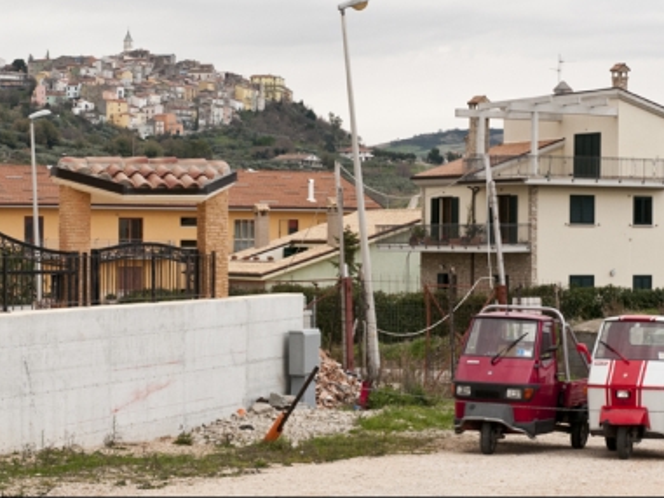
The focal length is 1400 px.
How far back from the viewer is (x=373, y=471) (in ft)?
56.6

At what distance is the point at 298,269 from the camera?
59.6m

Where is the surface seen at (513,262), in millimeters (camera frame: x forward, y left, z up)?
(58892, -7678, -558)

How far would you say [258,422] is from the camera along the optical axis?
2231cm

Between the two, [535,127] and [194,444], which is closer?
[194,444]

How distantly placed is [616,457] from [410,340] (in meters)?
20.0

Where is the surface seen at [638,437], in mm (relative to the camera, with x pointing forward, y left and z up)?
(19103, -4227, -2610)

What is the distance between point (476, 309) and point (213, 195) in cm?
1884

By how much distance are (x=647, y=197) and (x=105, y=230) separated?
26.6 meters

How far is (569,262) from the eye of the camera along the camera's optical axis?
5897 cm

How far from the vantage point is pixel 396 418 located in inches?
913

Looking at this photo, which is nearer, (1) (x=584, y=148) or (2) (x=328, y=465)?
(2) (x=328, y=465)

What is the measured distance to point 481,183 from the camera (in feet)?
195

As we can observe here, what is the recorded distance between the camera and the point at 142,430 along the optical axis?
20321 millimetres

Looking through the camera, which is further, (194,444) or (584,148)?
(584,148)

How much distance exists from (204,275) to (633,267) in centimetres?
4025

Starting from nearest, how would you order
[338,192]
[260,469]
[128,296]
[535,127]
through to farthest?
[260,469]
[128,296]
[338,192]
[535,127]

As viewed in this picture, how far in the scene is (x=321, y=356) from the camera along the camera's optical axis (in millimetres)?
28385

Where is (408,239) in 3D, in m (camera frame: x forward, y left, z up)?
(63.88, -3.51, 0.44)

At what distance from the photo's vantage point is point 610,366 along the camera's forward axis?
1925 centimetres

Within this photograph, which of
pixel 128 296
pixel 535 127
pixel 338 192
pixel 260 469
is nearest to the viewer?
pixel 260 469

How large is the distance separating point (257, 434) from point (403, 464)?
360 cm

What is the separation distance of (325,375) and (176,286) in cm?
573
